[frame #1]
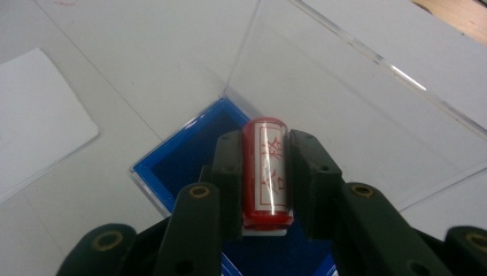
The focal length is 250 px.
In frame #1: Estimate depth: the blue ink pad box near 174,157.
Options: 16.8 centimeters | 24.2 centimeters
16.8 centimeters

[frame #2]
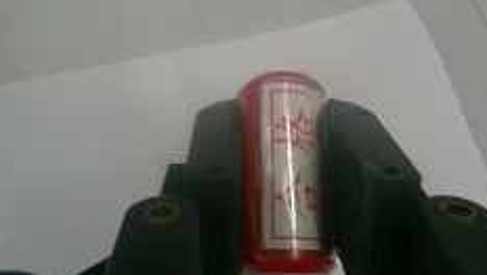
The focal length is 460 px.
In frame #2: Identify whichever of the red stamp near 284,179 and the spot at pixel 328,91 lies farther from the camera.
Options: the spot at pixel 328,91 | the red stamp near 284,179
the spot at pixel 328,91

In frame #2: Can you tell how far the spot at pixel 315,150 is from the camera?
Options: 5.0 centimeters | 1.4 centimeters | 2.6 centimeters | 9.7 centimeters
9.7 centimeters

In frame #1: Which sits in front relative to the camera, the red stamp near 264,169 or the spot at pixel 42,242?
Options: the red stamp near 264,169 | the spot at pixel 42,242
the red stamp near 264,169

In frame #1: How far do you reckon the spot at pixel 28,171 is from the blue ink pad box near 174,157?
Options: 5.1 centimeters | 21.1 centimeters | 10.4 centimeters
10.4 centimeters

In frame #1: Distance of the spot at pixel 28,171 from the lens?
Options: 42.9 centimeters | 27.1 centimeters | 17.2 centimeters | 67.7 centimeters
17.2 centimeters

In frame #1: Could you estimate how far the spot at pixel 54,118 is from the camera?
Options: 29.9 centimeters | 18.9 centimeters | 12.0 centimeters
18.9 centimeters

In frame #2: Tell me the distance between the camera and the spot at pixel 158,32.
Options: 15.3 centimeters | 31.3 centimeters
15.3 centimeters

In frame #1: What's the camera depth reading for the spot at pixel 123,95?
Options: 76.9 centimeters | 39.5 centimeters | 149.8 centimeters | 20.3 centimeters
20.3 centimeters

